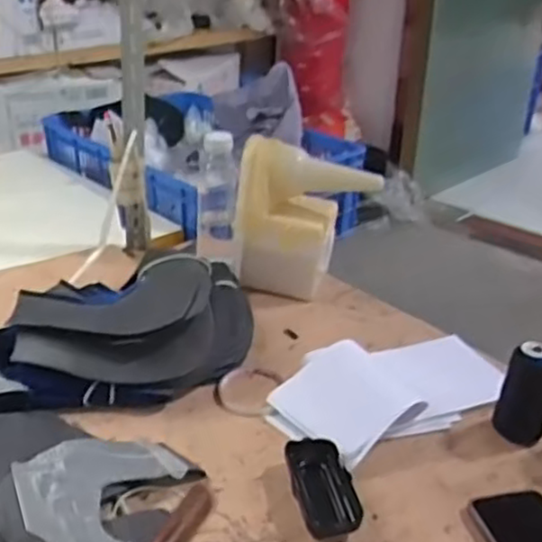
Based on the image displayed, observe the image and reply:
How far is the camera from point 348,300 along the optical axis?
0.983m

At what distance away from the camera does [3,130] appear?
7.437 ft

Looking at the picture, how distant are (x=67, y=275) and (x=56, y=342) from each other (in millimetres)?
201

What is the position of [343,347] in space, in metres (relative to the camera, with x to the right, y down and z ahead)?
(0.082, 0.088, 0.810)

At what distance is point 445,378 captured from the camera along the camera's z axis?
81.8cm

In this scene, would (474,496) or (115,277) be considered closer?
(474,496)

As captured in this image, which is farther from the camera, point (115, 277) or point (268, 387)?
point (115, 277)

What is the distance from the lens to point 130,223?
3.357ft

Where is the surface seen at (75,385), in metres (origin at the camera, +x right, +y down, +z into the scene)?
(-0.208, 0.122, 0.741)

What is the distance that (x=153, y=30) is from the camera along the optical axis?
2.525 meters

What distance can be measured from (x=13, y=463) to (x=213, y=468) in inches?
7.55

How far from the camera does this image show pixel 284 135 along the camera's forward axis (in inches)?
56.27

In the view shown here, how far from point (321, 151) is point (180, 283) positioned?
2.200 ft

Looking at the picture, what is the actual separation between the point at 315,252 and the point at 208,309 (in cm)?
21.0

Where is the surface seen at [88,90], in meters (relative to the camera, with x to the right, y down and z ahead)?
(-0.605, -0.600, 2.312)

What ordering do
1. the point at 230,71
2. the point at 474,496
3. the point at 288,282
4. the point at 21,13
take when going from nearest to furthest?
the point at 474,496 → the point at 288,282 → the point at 21,13 → the point at 230,71

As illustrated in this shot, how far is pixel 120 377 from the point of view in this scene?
74.3cm

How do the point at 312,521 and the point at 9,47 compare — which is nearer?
the point at 312,521

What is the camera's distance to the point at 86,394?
29.18 inches

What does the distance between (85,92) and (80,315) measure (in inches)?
67.66

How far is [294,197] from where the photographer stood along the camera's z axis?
0.957m

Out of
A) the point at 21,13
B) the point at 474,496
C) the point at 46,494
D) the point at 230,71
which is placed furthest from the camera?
the point at 230,71

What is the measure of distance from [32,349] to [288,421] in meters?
0.286
